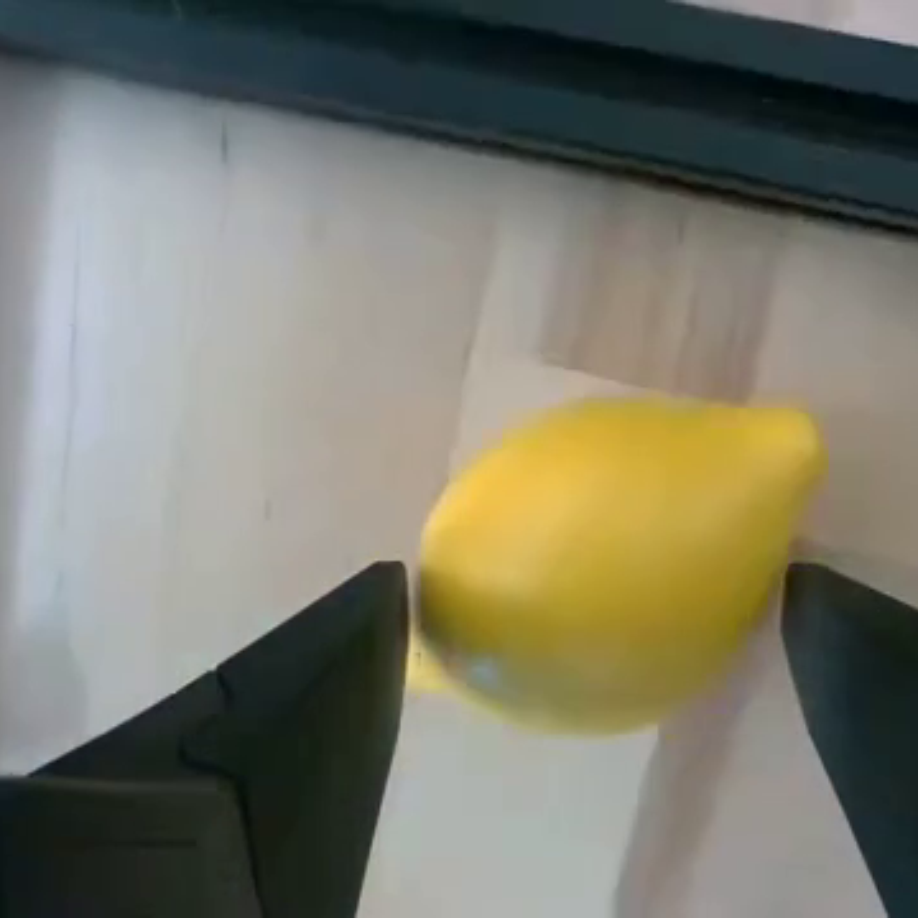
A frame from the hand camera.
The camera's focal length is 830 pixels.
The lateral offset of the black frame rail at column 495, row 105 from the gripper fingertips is 0.017 m to the left.
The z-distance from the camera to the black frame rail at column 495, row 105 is 0.112 m.
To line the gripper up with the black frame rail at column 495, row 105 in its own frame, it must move 0.061 m up.
